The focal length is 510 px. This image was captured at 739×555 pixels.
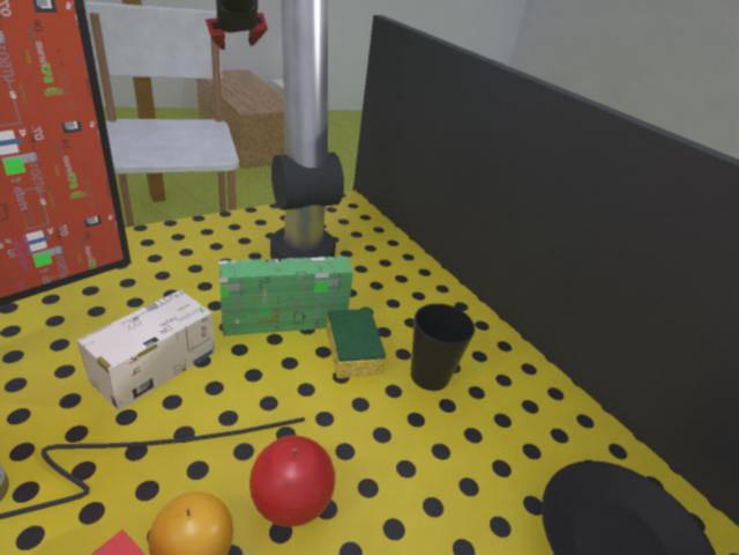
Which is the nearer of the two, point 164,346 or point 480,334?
point 164,346

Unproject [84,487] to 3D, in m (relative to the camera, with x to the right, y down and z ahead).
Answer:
(-0.277, 0.204, 0.493)

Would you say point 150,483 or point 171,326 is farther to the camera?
point 171,326

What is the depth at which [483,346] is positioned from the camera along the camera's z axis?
2.423ft

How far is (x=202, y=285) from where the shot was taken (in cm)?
77.1

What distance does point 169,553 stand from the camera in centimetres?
40.9

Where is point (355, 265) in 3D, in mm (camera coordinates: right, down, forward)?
(-25, -21, 864)

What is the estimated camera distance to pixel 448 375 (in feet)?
2.098

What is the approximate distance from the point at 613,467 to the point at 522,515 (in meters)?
0.124

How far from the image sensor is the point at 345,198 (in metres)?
1.057

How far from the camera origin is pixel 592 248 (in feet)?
2.064

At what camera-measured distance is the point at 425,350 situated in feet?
2.010

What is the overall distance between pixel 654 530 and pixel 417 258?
20.63 inches

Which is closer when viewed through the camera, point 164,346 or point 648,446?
point 164,346

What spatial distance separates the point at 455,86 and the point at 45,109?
0.539m

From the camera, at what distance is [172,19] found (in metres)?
1.753

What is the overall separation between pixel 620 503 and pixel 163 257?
716mm
